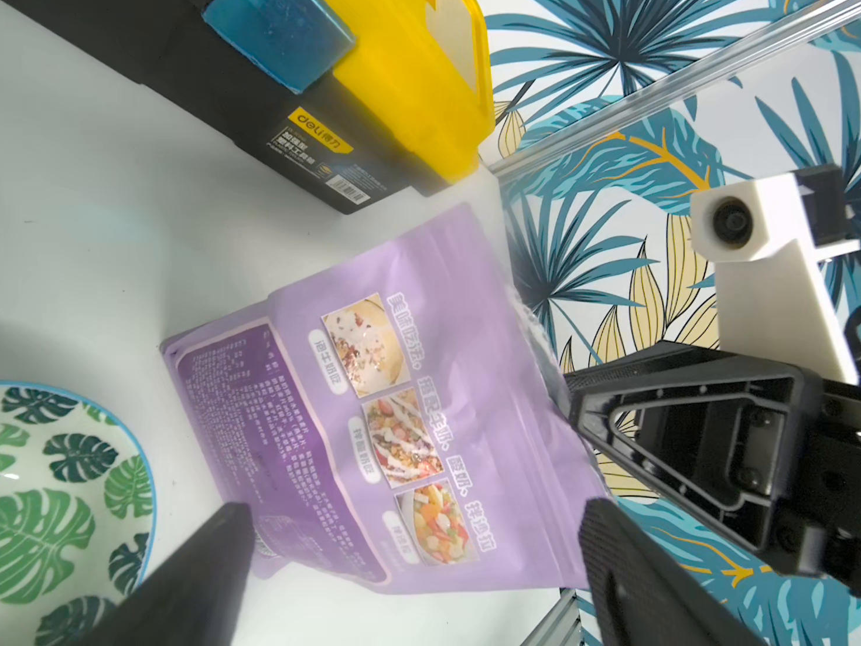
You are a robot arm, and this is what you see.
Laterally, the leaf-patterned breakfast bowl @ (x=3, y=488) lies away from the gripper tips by 19.0 cm to the left.
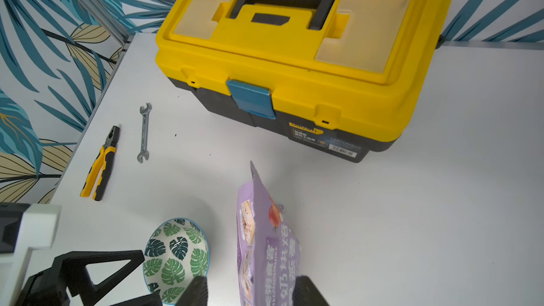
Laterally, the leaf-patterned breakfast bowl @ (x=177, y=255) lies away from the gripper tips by 13.8 cm to the left.
